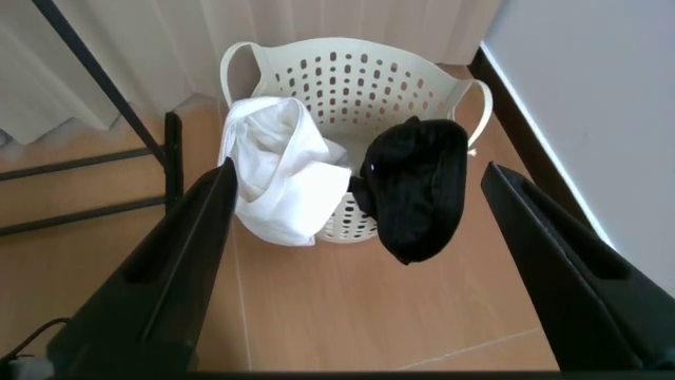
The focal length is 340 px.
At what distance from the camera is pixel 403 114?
831 mm

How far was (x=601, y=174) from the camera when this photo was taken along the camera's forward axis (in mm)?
786

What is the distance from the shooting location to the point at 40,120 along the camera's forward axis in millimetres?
905

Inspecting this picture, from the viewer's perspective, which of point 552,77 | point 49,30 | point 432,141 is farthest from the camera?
point 552,77

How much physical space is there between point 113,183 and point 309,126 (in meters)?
0.65

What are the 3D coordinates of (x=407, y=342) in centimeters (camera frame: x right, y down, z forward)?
(15.6, 33.9, 75.6)

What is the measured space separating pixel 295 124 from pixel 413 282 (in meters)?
0.48

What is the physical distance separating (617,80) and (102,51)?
1150mm

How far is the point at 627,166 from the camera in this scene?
725 millimetres

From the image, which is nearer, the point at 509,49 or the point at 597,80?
the point at 597,80

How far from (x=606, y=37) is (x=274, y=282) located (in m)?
0.90

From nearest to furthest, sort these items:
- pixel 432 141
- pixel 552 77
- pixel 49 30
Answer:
pixel 432 141
pixel 49 30
pixel 552 77

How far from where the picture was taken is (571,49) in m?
0.80

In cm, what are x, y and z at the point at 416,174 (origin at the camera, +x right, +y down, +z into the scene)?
(12.5, -2.3, 54.4)

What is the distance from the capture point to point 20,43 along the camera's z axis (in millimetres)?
698

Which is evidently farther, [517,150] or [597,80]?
[517,150]

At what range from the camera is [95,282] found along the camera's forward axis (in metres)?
0.79

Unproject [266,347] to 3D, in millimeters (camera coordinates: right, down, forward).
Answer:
(-154, 346, 743)

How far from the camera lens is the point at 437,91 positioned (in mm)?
716

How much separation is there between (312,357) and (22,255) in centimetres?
74.1

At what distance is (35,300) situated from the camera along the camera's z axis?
2.523 feet

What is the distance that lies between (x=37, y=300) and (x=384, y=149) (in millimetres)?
855
